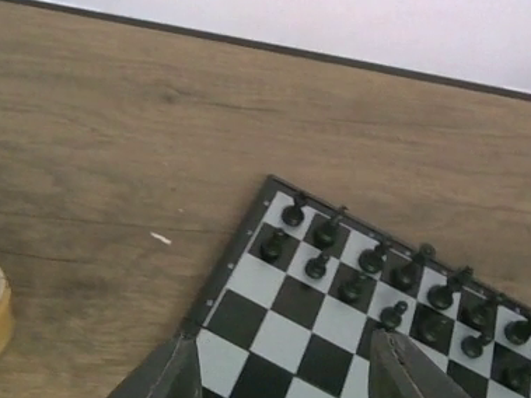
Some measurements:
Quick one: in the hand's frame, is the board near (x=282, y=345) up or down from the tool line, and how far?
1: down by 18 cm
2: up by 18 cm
1: down by 18 cm
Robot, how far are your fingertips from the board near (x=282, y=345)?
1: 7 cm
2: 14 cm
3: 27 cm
3: 27 cm
